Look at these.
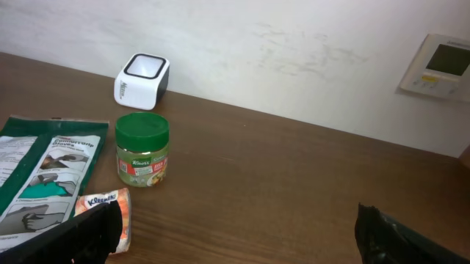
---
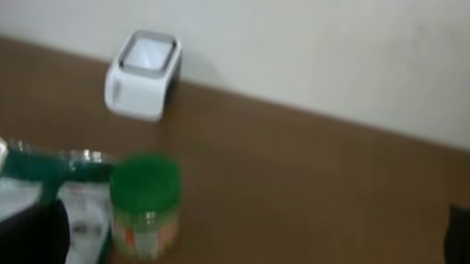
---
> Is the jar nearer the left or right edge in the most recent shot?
left
